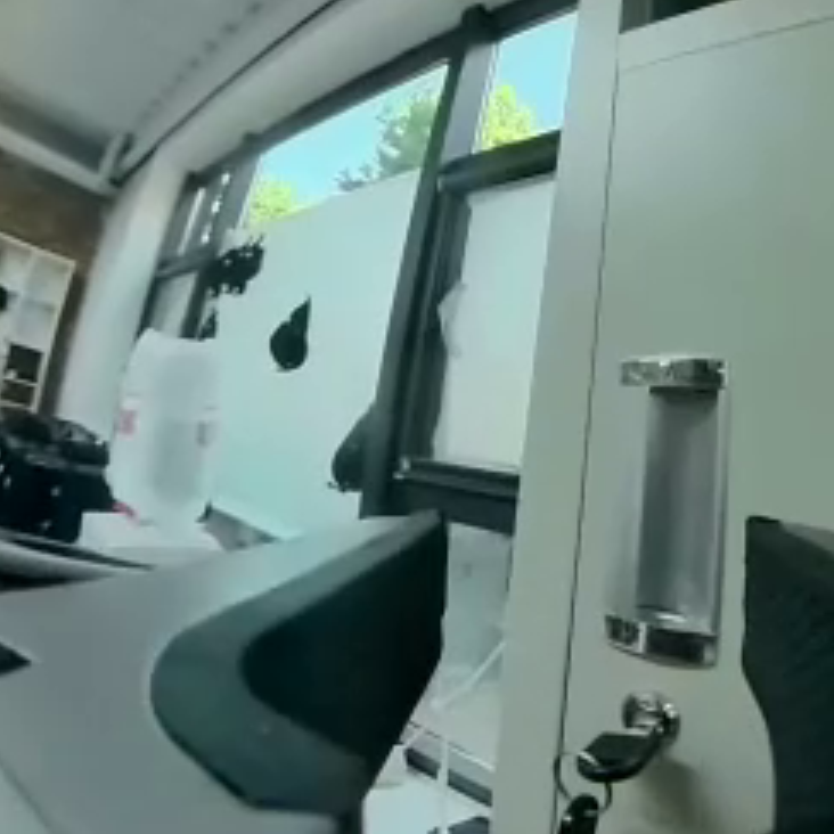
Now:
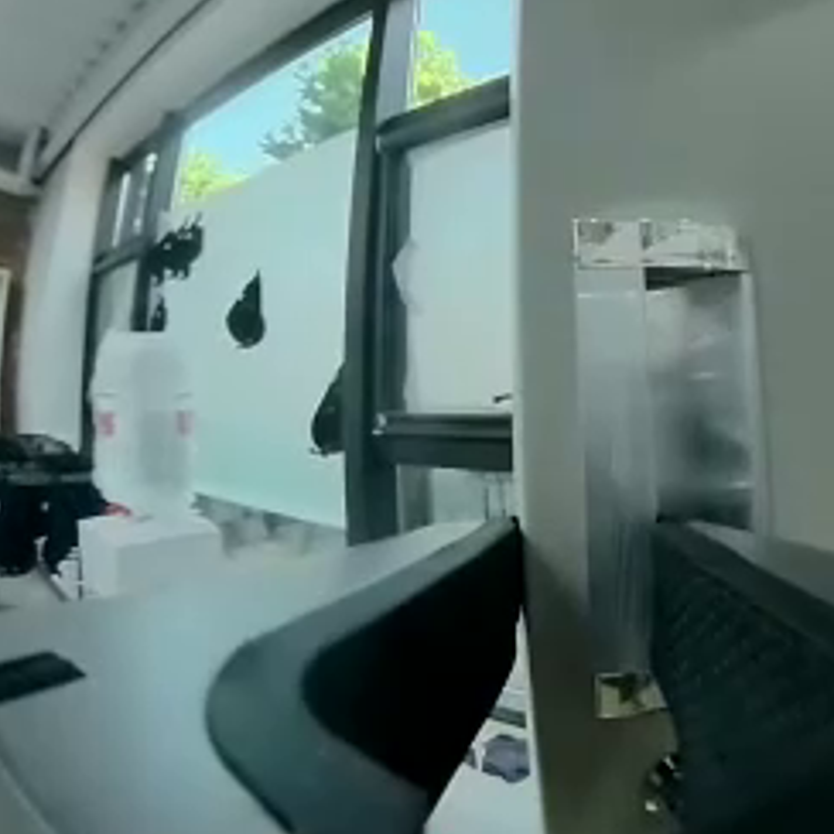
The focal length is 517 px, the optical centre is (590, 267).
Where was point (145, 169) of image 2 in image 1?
[219, 185]
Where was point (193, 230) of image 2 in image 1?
[254, 250]
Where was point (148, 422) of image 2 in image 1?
[168, 427]
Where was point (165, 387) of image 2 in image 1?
[192, 396]
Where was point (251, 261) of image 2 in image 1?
[304, 286]
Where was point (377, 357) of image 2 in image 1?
[409, 398]
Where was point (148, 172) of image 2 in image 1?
[221, 189]
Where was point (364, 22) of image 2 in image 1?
[442, 67]
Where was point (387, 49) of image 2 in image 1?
[460, 93]
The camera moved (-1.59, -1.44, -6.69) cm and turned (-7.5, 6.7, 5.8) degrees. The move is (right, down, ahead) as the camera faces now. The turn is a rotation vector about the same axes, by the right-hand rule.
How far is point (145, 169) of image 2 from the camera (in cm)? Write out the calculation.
In image 1: (219, 185)
Lens distortion: too large to triangulate
Depth by eye ≈ 241.5 cm
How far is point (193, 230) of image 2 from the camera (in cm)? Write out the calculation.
In image 1: (254, 250)
Lens distortion: too large to triangulate
Depth by eye ≈ 196.2 cm
